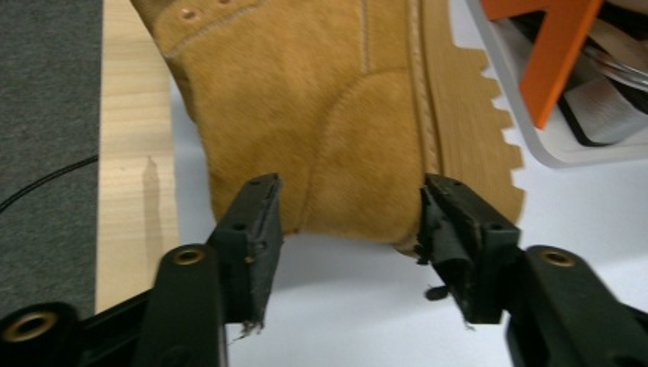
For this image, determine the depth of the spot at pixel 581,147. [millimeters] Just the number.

263

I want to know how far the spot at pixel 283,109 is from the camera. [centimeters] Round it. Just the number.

14

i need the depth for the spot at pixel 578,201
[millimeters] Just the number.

255

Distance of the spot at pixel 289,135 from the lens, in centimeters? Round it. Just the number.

14

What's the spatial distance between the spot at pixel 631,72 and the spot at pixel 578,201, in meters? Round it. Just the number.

0.10

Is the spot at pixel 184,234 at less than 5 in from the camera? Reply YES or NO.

NO.

